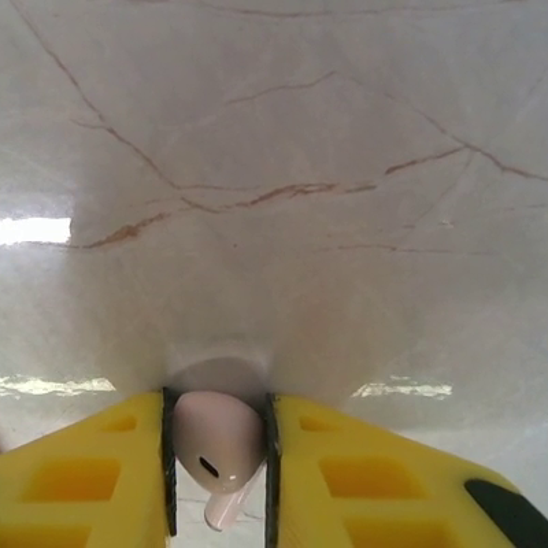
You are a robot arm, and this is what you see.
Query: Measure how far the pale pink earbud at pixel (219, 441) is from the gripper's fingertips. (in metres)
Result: Close to 0.007 m.
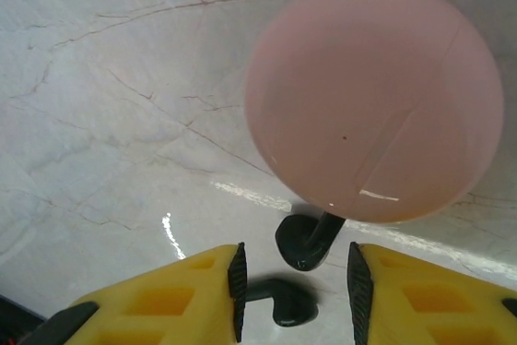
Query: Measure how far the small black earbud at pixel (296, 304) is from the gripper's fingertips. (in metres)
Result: Close to 0.041 m.
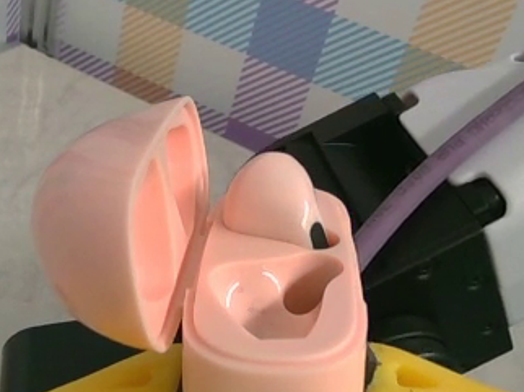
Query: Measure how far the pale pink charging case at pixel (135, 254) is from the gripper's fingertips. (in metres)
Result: Close to 0.039 m.
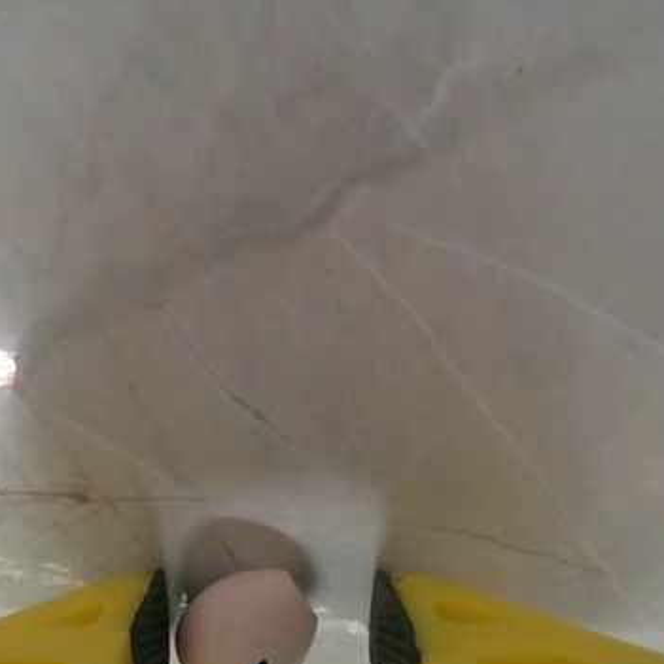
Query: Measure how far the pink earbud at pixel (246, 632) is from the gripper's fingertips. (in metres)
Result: Close to 0.010 m.
